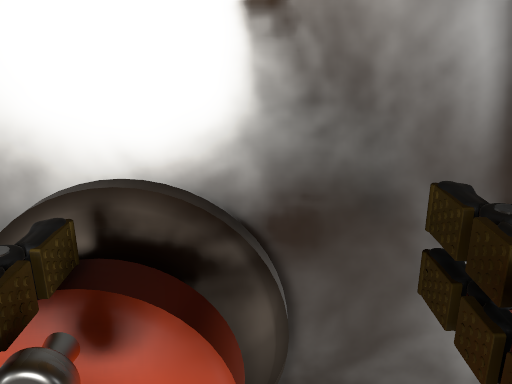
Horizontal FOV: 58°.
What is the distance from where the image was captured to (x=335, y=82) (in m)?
0.189

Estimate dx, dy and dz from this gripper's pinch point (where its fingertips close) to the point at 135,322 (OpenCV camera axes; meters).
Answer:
(-0.038, 0.025, -0.016)

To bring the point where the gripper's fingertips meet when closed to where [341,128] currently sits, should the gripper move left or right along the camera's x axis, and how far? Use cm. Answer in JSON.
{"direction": "right", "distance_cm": 3.9}

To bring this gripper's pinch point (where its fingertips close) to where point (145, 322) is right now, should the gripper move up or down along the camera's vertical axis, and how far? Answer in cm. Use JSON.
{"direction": "down", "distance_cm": 2.5}

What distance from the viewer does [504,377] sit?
117 mm

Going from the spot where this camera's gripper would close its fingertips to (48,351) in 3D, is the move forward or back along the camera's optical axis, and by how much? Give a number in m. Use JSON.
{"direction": "back", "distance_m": 0.044}

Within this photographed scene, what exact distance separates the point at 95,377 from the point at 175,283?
0.041 metres

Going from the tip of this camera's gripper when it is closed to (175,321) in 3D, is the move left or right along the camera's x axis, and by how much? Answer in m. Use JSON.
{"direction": "left", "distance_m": 0.025}

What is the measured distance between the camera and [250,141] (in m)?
0.198

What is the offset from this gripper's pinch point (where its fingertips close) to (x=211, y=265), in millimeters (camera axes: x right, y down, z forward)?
(-17, 13, 28)

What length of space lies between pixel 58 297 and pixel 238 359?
71 mm

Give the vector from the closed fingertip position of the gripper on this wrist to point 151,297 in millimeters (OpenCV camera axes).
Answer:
(-34, 18, -10)

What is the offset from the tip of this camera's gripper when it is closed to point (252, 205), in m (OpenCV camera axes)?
(0.001, -0.012, 0.039)

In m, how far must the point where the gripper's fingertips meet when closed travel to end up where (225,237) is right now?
0.030

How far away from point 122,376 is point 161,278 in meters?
0.036

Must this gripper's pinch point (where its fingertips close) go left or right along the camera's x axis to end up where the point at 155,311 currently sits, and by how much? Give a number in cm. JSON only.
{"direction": "left", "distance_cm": 3.2}

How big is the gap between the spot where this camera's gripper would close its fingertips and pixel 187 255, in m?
0.038

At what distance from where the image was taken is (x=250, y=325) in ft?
0.673

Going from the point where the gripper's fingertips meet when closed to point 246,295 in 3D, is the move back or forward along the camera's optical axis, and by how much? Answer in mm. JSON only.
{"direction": "forward", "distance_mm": 33}

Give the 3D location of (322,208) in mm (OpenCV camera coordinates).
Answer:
(30, 7, 207)
